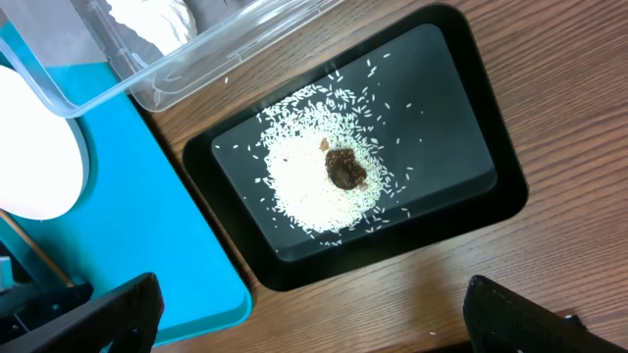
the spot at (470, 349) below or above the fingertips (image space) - Below
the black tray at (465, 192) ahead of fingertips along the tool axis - 8.0 inches
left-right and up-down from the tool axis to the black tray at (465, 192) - Right: 5.8 inches, down: 2.8 inches
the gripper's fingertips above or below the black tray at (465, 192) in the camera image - Below
